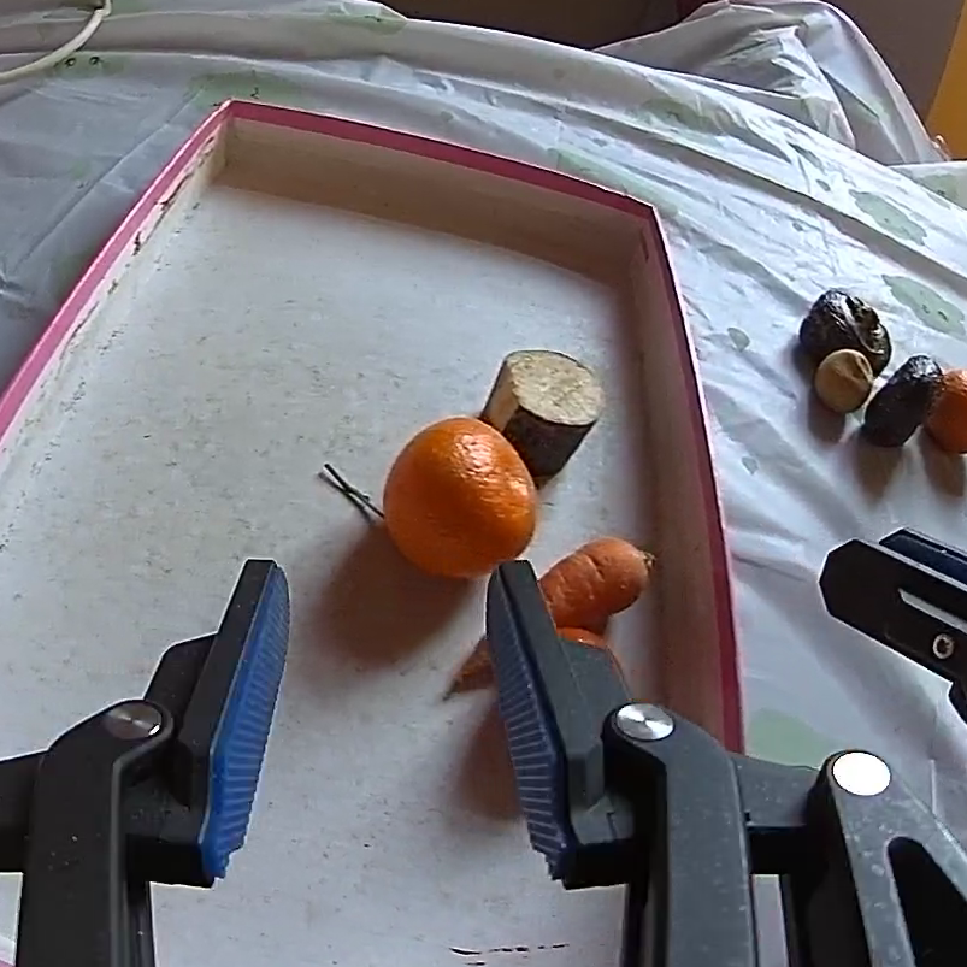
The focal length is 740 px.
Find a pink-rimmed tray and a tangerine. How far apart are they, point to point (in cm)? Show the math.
Pink-rimmed tray: pixel (312, 289), depth ≈ 25.9 cm
Tangerine: pixel (459, 496), depth ≈ 16.9 cm
Offset in the image plane ≈ 7.3 cm
Depth offset = 25.9 - 16.9 = 9.0 cm
Straight-line distance = √(offset in the image plane² + depth offset²) = √(7.3² + 9.0²) = 11.6 cm
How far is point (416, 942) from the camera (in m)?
0.127
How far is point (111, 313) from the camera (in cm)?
22.6
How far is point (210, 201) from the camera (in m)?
0.284
